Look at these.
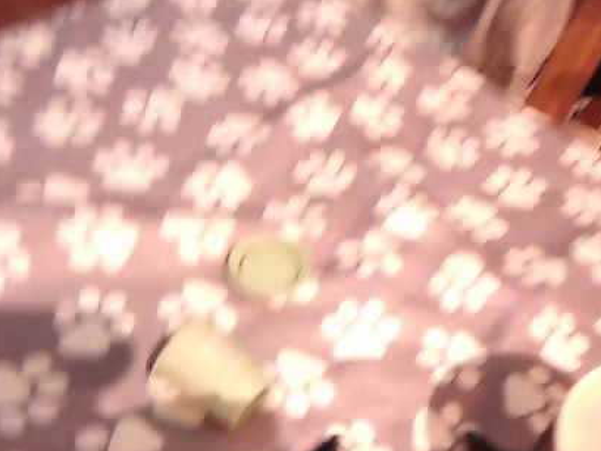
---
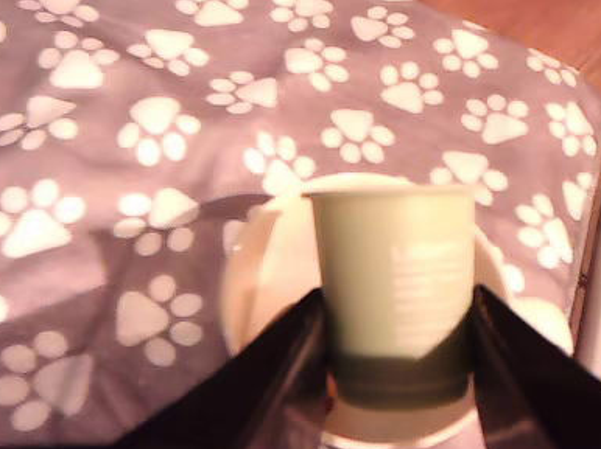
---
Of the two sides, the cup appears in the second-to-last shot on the left.
